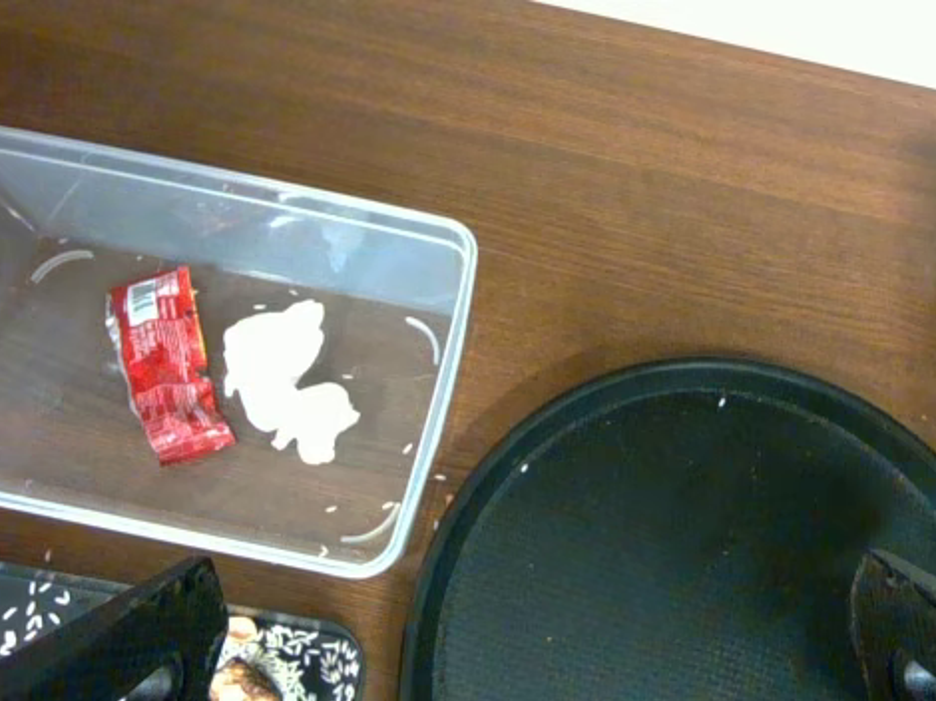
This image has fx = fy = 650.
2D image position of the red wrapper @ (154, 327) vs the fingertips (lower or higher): higher
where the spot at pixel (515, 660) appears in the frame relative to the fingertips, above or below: below
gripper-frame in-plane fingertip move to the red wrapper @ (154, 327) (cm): left by 23.7, then down by 8.3
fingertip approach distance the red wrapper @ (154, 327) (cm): 28.9
